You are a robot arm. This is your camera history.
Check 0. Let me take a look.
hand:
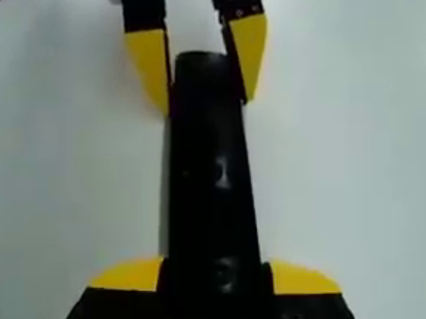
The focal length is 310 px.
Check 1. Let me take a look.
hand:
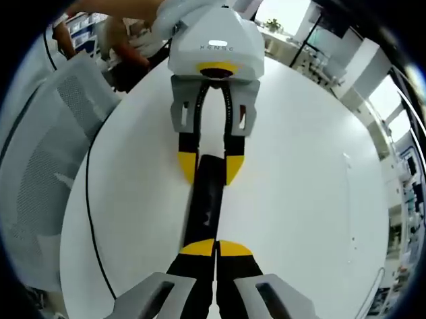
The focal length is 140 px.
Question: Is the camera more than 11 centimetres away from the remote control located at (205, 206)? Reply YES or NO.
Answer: YES

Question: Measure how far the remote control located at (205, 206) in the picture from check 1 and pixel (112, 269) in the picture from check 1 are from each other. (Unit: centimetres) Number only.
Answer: 16.9

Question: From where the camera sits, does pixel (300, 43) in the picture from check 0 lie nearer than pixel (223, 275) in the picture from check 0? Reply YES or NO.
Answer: NO

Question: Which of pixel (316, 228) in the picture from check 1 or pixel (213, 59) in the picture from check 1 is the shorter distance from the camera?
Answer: pixel (213, 59) in the picture from check 1

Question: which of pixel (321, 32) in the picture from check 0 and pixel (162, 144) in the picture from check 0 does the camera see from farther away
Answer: pixel (321, 32) in the picture from check 0

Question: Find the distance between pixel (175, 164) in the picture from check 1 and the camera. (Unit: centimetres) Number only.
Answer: 19.8

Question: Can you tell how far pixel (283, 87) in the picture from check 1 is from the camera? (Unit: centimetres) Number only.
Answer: 35.9

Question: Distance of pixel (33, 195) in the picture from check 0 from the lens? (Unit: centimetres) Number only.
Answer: 14.6

